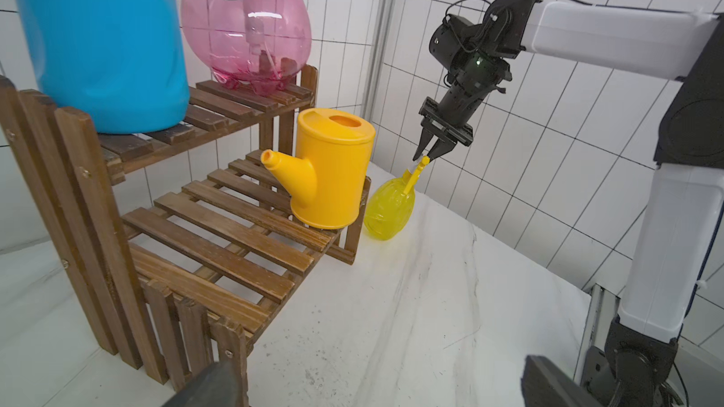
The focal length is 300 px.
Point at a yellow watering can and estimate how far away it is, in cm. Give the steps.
Location: (322, 175)
Edge pixels: (261, 155), (364, 176)
Span in pixels = √((364 − 261)² + (176 − 155)²) = 105 px
True span ≈ 12.4 cm
Distance from the camera = focal length × true span / span in pixels = 300 × 12.4 / 105 = 35.4 cm
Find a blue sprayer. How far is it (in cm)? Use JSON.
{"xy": [97, 9], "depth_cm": 18.9}
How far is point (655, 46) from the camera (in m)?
0.305
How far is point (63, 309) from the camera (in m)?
0.372
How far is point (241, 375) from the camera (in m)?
0.255
